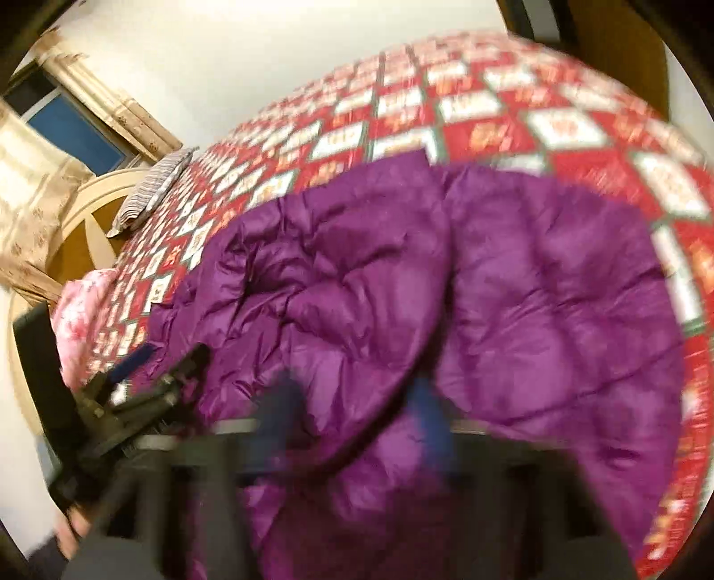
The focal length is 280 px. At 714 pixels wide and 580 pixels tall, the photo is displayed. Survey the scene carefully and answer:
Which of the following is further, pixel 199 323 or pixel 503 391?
pixel 199 323

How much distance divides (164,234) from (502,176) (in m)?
0.761

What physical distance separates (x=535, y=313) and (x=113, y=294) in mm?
1100

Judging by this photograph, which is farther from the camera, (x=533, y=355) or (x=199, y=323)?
(x=199, y=323)

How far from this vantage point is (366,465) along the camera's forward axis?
0.115 m

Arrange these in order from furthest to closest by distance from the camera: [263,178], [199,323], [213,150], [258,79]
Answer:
[258,79] > [213,150] > [263,178] > [199,323]

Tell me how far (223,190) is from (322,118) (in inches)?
9.92

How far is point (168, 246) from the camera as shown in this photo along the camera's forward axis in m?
0.524

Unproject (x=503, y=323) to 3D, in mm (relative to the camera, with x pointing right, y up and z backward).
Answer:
(74, -8, -116)

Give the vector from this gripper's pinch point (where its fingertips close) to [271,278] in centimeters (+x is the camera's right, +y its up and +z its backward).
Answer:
(-5.8, 5.7, -6.9)

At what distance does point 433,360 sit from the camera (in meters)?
0.123

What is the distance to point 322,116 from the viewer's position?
453mm

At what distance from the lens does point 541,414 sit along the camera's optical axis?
87mm

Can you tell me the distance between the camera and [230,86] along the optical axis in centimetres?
134.4

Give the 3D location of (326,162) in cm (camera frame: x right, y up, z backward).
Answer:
(-2.9, 19.1, -32.9)

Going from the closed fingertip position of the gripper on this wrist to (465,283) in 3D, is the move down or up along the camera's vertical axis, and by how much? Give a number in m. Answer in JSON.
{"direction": "up", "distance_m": 0.048}

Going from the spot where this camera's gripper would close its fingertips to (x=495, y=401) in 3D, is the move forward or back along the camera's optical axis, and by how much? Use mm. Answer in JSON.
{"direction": "back", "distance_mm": 29}

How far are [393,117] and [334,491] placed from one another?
42.6 centimetres

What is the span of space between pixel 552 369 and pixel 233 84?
222.4cm

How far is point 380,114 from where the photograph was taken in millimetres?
345

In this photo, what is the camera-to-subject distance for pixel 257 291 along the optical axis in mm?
206

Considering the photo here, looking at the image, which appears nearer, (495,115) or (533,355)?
(533,355)

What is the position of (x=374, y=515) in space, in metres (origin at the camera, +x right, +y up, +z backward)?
(0.012, -0.098, -0.100)

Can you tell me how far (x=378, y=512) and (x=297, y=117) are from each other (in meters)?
0.720

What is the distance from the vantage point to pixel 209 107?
146.2 cm

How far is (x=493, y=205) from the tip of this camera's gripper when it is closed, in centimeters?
13.5

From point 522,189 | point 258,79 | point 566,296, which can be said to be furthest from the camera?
point 258,79
